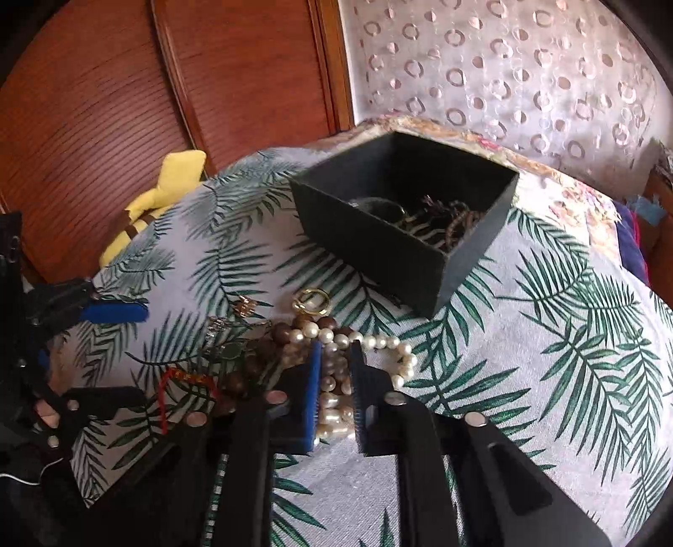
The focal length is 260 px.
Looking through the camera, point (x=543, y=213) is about 24.2 inches away.
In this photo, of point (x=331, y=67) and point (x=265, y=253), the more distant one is point (x=331, y=67).
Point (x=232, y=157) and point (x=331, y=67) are 27.1 inches apart.
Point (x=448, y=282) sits 5.0 inches from the camera.
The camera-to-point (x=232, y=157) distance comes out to 32.8 inches.
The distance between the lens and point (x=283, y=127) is 37.2 inches.
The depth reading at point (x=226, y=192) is 12.0 inches.
